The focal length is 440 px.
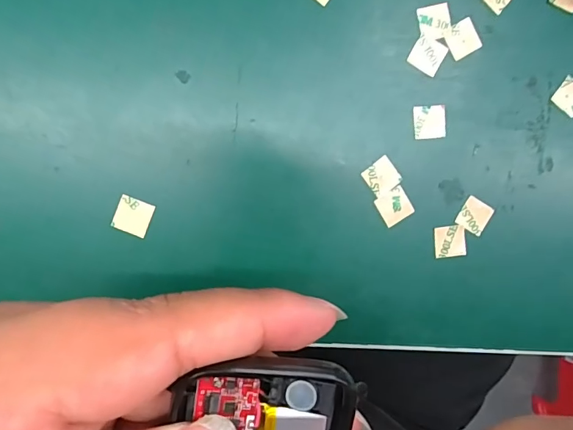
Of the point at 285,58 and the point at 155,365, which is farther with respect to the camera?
the point at 285,58

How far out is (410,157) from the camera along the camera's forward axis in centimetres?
21.2

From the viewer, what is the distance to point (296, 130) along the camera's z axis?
20.6cm

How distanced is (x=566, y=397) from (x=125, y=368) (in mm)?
1121

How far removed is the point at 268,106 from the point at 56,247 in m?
0.114

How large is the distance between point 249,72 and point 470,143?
111 mm

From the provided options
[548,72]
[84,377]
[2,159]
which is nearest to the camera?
[84,377]

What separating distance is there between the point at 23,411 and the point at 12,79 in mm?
164

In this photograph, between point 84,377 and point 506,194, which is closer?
point 84,377

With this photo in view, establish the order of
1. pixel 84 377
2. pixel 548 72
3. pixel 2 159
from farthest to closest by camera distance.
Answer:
pixel 548 72, pixel 2 159, pixel 84 377

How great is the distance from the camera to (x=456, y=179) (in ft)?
0.704

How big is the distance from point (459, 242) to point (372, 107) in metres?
0.078

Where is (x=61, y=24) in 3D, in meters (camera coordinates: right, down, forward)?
(-0.096, -0.081, 0.192)

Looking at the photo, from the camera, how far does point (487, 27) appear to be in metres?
0.210

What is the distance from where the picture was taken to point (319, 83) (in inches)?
8.06

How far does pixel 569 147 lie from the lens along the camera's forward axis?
21.9cm

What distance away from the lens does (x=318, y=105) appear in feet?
0.675

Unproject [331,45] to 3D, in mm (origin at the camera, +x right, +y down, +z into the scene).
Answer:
(20, -77, 203)

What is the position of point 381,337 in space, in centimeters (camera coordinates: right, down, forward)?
(4.7, 6.0, 21.8)

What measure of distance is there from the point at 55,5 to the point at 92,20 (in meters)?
0.016

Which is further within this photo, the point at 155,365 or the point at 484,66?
the point at 484,66

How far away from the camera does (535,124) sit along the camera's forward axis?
0.217 meters

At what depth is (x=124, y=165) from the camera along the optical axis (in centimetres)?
19.8
